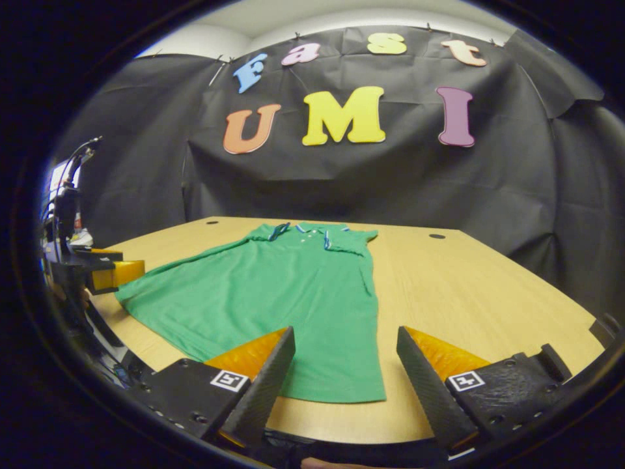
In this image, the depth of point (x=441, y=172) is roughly 643 millimeters.
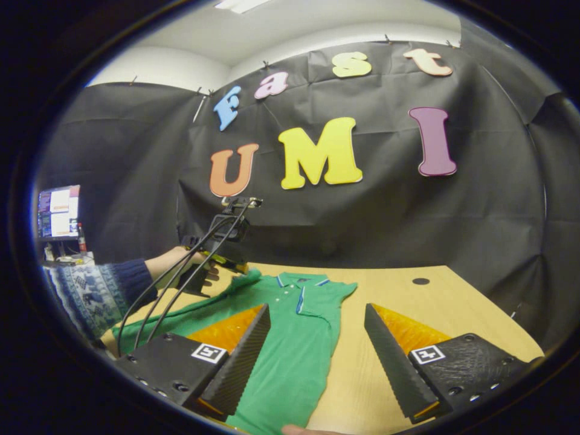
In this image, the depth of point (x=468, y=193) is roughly 449 millimeters.
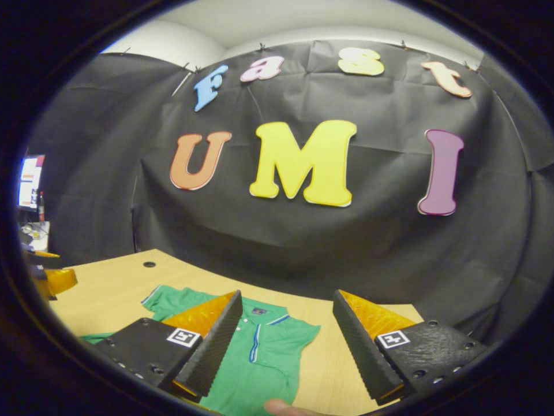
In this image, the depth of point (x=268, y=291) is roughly 580 millimeters.
